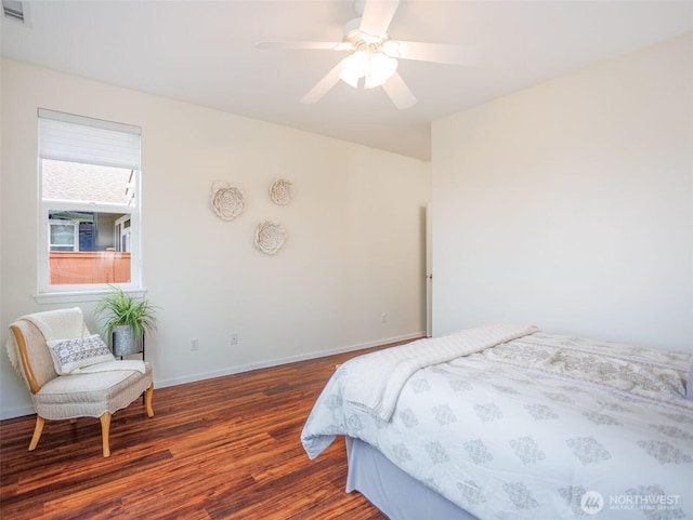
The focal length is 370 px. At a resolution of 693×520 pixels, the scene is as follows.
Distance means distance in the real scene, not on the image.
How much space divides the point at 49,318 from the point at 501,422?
9.26 ft

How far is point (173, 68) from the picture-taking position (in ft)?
9.22

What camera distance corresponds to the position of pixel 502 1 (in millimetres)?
2061

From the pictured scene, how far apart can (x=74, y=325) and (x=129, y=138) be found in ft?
5.32

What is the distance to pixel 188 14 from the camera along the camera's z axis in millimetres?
2188

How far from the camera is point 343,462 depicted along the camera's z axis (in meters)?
2.15

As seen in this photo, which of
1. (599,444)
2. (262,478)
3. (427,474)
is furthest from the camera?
(262,478)

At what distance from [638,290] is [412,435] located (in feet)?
6.89

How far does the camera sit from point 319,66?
2783 mm

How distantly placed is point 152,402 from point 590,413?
120 inches

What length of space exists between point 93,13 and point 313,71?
54.9 inches

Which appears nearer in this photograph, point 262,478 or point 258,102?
point 262,478

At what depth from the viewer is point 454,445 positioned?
1.31 meters

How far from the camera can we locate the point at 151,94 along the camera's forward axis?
3262mm

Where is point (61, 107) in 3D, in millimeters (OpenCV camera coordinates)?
(-2209, -1182, 2902)

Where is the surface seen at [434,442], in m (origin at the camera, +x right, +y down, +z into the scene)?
(0.32, 0.67, 1.37)

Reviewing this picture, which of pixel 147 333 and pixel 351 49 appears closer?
pixel 351 49

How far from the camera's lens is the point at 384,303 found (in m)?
4.99

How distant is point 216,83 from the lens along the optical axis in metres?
3.05

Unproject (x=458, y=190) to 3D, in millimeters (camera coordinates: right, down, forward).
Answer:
(1091, -675, 3648)

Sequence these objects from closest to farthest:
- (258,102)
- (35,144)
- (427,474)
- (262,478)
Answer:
(427,474), (262,478), (35,144), (258,102)

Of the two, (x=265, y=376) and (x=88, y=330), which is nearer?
(x=88, y=330)

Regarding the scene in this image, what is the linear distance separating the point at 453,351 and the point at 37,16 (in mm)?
3052
